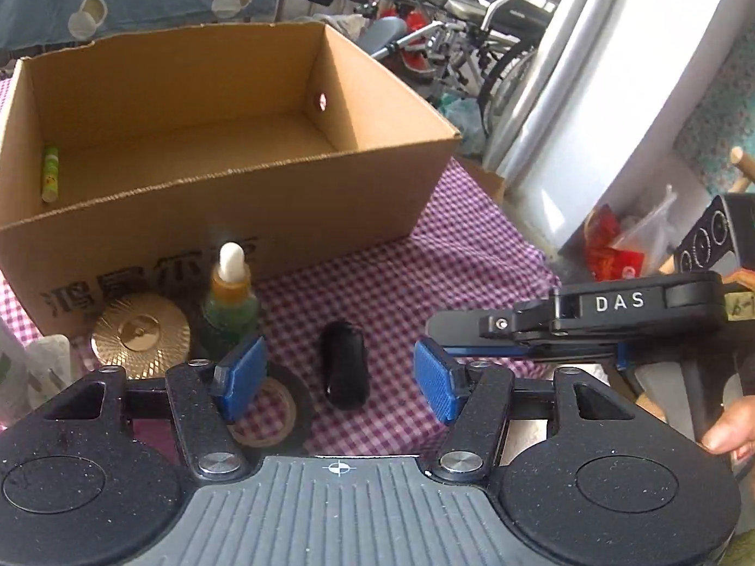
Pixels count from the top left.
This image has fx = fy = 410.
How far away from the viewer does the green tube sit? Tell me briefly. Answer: The camera is 26.7 centimetres from the green tube.
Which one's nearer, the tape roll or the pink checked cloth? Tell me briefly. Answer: The closer one is the tape roll.
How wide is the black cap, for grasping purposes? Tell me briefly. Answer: 2.9 centimetres
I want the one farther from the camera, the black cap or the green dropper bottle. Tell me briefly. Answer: The black cap is farther.
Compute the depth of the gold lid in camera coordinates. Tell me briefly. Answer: That's 18.6 centimetres.
